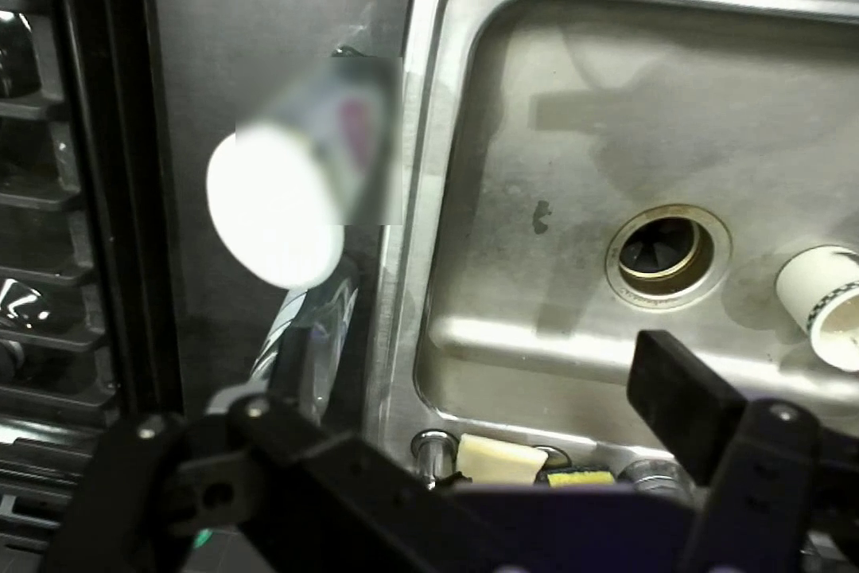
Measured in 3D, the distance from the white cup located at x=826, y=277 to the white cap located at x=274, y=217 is 52.4 cm.
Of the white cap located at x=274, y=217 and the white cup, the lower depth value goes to the white cap.
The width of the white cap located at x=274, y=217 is 5.1 cm.
